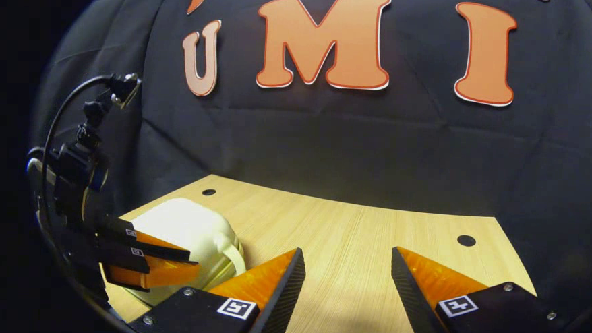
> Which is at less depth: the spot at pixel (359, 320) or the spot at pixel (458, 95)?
The spot at pixel (359, 320).
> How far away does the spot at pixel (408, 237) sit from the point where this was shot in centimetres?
49.2 cm.
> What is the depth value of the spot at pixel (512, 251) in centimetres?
31.9 cm.
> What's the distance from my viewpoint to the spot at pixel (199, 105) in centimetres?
79.2 cm.
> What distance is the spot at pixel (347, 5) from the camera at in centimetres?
39.8 cm.
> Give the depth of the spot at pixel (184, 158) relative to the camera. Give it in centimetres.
96.2 cm.
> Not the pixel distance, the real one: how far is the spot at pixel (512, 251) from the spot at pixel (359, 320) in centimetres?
47.6 cm.
